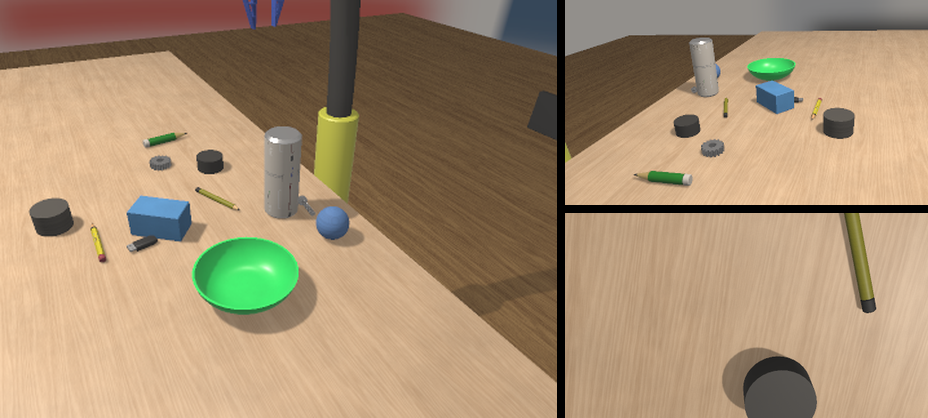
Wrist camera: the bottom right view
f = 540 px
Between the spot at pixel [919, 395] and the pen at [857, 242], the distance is 12.3 cm.
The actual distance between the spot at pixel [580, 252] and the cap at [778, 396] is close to 15.7 cm.
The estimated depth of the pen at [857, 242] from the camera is 33.7 cm.
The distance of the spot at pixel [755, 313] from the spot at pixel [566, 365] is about 13.2 cm.
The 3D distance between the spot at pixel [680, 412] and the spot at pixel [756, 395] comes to 6.2 cm.
